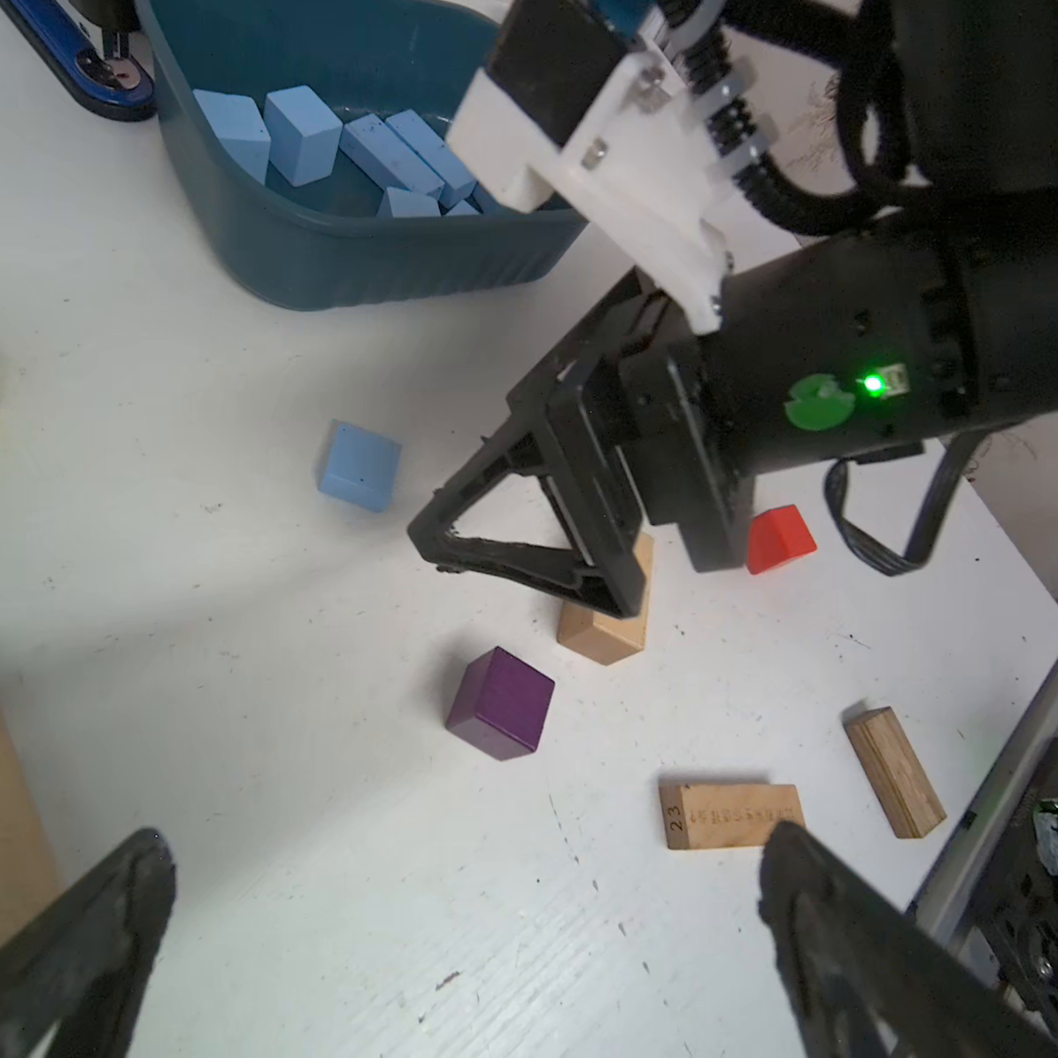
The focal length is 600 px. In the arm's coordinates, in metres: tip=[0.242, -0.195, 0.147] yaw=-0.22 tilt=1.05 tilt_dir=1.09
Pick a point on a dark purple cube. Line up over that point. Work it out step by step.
Dark purple cube: at (500, 706)
Spot straight below the gripper: (308, 874)
Offset right in the picture ≈ 0.061 m
Offset up in the picture ≈ 0.053 m
Picture right, in the arm's axes = (cos(yaw), sin(yaw)) = (cos(-0.22), sin(-0.22)) = (0.976, -0.218)
Picture up, in the arm's axes = (-sin(yaw), cos(yaw)) = (0.218, 0.976)
Move = offset right · picture right + offset up · picture up = 0.061 · (0.976, -0.218) + 0.053 · (0.218, 0.976) = (0.071, 0.038) m
Goal = tip + move = (0.242, -0.195) + (0.071, 0.038) = (0.313, -0.157) m
Distance to move = √(0.071² + 0.038²) = 0.081 m
Lined up to begin with (within 0.02 m)? 0.081 ≥ 0.02, so no
